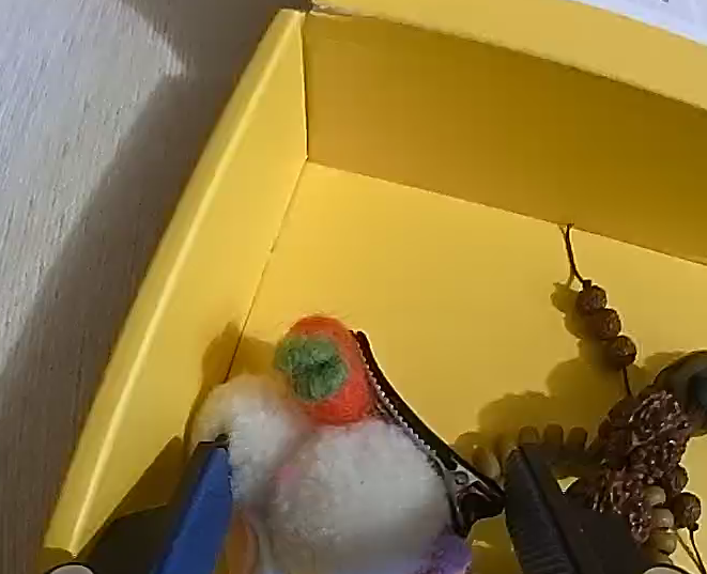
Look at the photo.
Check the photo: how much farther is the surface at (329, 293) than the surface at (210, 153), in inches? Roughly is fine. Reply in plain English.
Roughly 2 inches farther from the camera.

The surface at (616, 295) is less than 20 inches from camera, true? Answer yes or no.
Yes

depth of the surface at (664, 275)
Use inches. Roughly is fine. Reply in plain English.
The depth is 7 inches.

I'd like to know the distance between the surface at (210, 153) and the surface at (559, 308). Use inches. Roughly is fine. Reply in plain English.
Roughly 4 inches.

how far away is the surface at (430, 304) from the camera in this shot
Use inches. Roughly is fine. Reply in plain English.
6 inches.

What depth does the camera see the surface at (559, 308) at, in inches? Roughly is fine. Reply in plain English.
Looks like 7 inches.

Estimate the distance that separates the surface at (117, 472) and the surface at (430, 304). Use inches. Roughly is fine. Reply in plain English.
~4 inches

